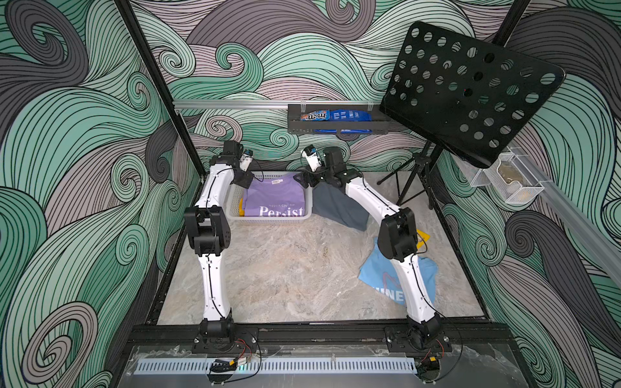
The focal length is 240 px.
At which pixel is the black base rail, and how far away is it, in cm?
(240, 338), 74.0 cm
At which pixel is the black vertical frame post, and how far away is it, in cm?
(139, 31), 76.6 cm
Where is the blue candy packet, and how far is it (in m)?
(344, 115), 0.937 m
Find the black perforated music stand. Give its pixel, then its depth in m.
(455, 90), 0.660 m
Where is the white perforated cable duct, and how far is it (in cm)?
(139, 366), 70.2 cm
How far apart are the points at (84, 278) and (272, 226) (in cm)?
60.4
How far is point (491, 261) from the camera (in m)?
0.849
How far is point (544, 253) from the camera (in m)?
0.665
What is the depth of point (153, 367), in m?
0.701
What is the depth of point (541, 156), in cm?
67.0
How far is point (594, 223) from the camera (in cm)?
54.8
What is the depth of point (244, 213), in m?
0.985
